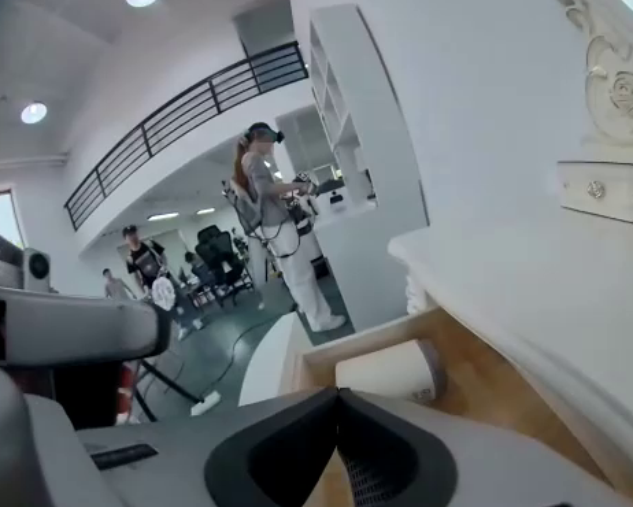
The point at <428, 274> sits 0.207m from the camera.
The straight-line distance between the drawer at <507, 392> and the point at <351, 173> is 1.640m.
Looking through the camera, the hair dryer at <382, 370> is about 0.184m away.
The point at <428, 274> and the hair dryer at <382, 370> sit about 0.116m from each other.
The depth of the drawer at <507, 392> is 0.139m.
